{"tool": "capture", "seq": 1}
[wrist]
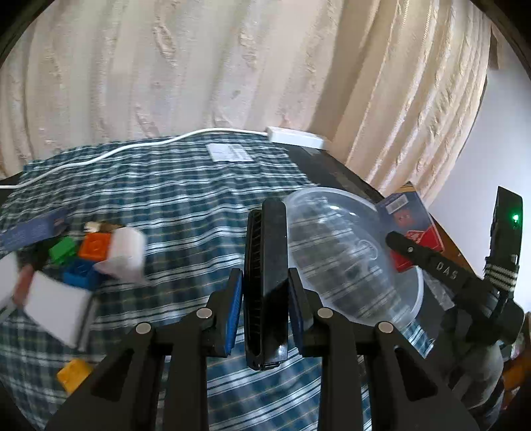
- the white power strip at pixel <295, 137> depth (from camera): 492 mm
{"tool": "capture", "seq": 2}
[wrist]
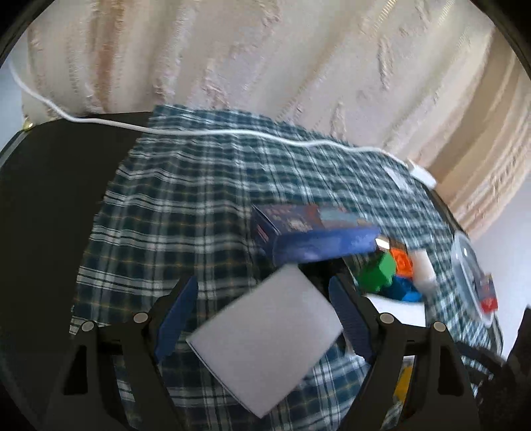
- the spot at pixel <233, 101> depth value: 308 mm
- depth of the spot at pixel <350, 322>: 79 mm
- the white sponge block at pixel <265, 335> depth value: 98 mm
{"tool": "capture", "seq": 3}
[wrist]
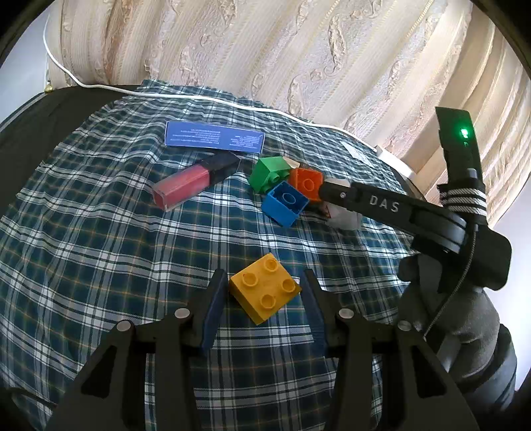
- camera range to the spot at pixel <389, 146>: 515 mm
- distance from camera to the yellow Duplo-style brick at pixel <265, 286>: 112 mm
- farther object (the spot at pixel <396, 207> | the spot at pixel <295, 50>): the spot at pixel <295, 50>
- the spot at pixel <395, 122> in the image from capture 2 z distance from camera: 355 mm
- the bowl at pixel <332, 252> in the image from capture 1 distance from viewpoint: 255 mm
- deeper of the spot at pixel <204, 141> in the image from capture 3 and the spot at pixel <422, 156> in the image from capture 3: the spot at pixel <422, 156> in the image from capture 3
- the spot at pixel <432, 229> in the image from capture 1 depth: 157 mm
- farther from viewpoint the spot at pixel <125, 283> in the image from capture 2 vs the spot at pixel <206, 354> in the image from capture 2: the spot at pixel <125, 283> in the image from capture 2
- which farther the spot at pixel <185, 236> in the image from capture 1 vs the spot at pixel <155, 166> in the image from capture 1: the spot at pixel <155, 166> in the image from capture 1
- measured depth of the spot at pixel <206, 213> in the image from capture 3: 162 mm
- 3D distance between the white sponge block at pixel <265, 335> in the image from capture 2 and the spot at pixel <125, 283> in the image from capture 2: 102 mm
